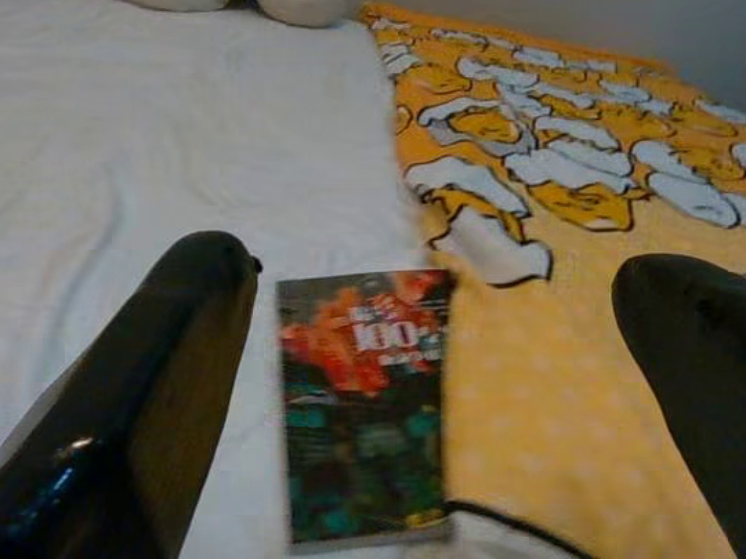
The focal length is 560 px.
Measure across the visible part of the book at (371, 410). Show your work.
Real span ≈ 9.4 cm
Edges: (285, 415), (441, 407)
Span in pixels = √((441 - 285)² + (415 - 407)²) = 156 px
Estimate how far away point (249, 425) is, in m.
0.323
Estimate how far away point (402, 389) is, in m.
0.351
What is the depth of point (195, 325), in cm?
7.2
